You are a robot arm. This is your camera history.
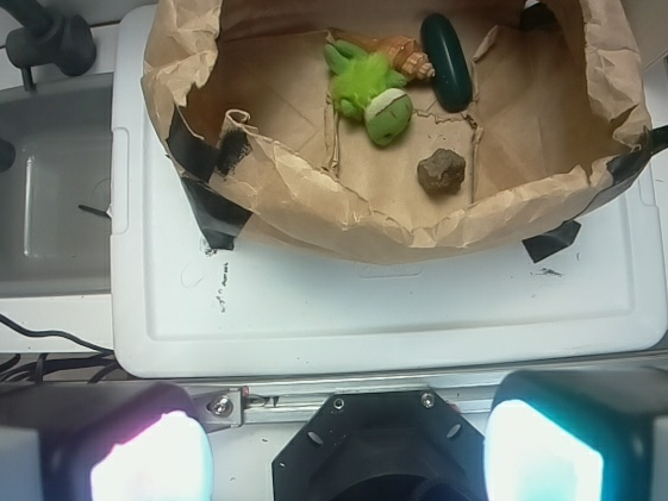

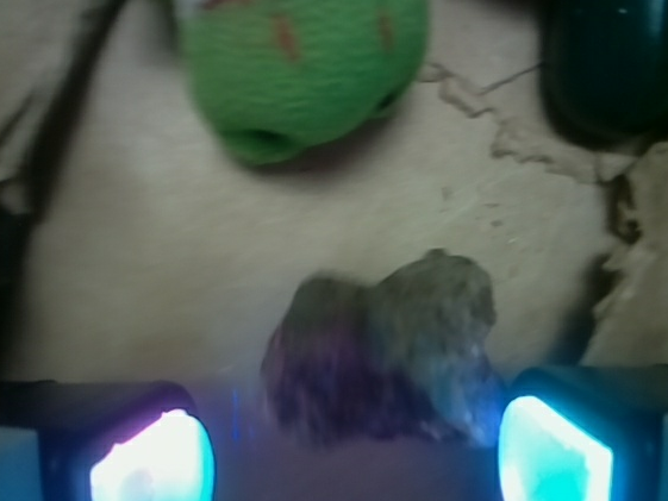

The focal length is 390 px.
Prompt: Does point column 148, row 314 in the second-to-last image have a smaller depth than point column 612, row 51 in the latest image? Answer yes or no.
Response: no

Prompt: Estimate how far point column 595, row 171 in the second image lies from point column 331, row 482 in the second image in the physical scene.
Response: about 82 millimeters

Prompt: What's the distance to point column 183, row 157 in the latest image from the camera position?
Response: about 73 millimeters

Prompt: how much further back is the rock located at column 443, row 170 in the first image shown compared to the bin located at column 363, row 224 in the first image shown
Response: about 121 millimeters

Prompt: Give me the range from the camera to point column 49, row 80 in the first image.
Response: about 326 millimeters

